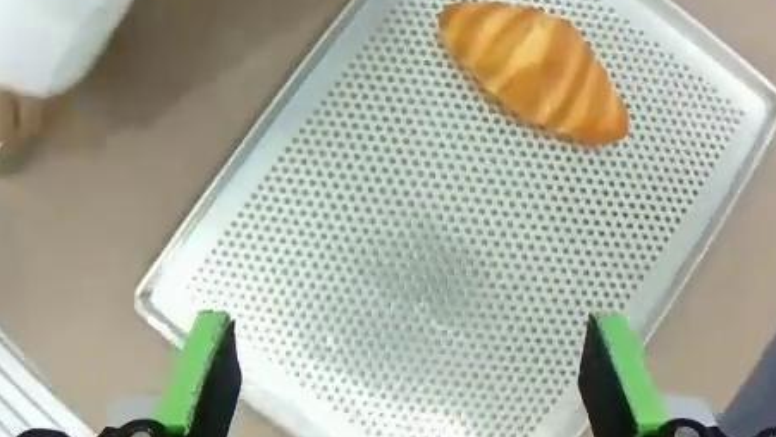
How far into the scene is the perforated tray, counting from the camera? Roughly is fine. 16 inches
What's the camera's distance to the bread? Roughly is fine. 15 inches
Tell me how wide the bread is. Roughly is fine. 3 inches
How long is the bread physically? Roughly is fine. 5 inches
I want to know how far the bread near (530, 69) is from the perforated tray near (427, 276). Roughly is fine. 6 inches
